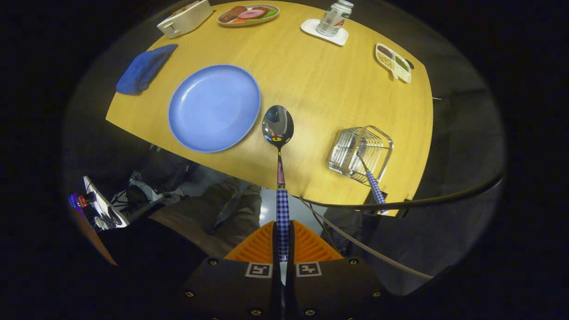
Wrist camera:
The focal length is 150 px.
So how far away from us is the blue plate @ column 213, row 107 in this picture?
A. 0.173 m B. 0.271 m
B
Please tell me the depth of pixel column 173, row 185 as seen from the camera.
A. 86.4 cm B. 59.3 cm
B
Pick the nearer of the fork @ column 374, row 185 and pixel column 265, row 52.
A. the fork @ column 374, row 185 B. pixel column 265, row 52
A
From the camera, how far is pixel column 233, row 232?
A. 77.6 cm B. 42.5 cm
B
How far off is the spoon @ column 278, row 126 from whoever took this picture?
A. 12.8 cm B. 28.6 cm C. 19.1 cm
C
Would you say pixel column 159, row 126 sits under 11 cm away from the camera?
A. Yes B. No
B
